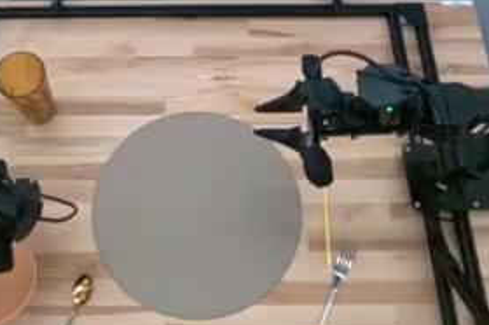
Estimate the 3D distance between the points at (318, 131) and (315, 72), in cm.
8.8
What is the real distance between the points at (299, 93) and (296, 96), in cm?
0.8
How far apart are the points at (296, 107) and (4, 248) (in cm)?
48.2
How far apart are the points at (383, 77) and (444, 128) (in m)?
0.119
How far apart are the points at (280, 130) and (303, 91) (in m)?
0.066
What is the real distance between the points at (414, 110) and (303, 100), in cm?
16.0
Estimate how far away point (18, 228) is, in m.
0.742
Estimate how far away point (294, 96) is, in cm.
81.0
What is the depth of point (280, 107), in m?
0.836
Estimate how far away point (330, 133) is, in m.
0.789
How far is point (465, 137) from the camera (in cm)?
88.5
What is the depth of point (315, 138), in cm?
79.0
